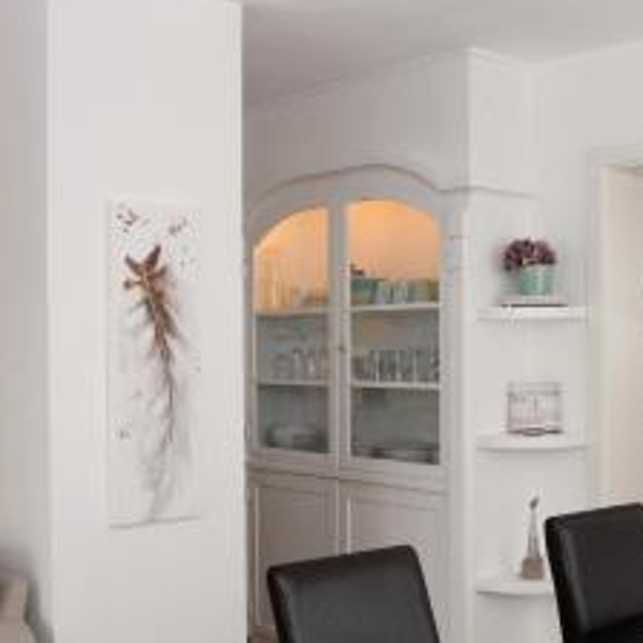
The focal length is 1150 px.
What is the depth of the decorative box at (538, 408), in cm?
441.0
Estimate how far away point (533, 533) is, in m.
4.32
